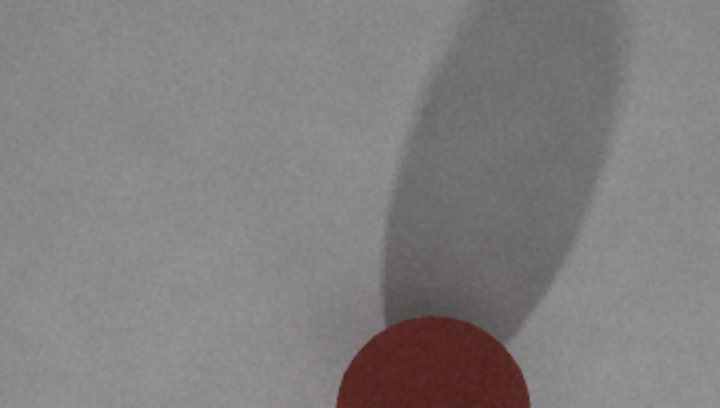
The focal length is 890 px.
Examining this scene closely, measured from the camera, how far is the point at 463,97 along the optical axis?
176 mm

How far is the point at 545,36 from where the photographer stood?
171 millimetres

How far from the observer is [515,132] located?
0.178 meters

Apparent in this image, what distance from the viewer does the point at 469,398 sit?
158 mm

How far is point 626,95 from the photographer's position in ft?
0.570

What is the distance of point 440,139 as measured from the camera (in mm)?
179
